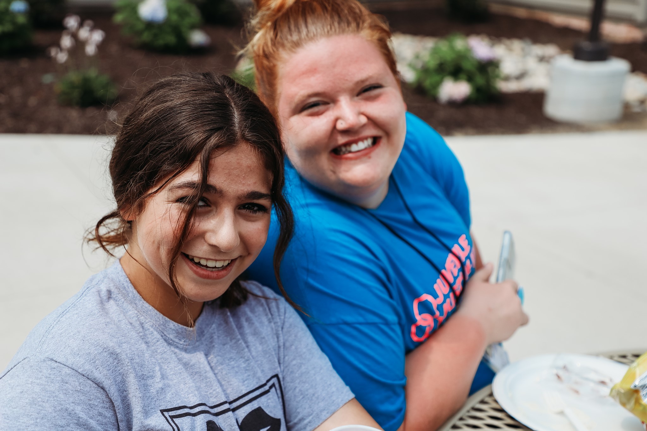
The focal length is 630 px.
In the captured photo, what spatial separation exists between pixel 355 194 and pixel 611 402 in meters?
0.82

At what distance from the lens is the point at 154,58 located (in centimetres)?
805

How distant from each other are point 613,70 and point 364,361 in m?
6.53

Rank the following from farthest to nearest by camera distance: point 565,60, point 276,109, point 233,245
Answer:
1. point 565,60
2. point 276,109
3. point 233,245

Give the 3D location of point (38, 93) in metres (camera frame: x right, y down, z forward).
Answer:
(-3.04, -1.30, 6.67)

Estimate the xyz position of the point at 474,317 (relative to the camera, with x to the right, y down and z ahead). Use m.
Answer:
(0.42, 0.28, 1.72)

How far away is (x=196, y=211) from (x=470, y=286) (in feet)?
3.12

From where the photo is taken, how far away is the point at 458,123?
6.77 metres

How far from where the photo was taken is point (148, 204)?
1.24 metres

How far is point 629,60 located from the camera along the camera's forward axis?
9.66m

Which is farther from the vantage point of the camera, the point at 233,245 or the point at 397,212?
the point at 397,212

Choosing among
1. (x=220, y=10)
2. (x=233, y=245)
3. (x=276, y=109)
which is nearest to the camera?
(x=233, y=245)

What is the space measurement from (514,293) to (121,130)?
3.91ft

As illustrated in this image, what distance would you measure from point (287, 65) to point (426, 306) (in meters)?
0.74

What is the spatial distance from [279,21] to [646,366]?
123cm

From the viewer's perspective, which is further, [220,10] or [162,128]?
[220,10]

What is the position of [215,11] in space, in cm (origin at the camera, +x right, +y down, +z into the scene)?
(-174, -330, 1011)

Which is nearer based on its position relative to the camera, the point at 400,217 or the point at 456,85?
the point at 400,217

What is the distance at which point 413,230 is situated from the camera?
1.80 meters

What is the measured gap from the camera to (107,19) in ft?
32.9

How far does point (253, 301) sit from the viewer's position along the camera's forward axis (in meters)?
1.47

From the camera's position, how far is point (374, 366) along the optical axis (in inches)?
59.3

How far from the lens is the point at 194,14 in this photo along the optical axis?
8.45m
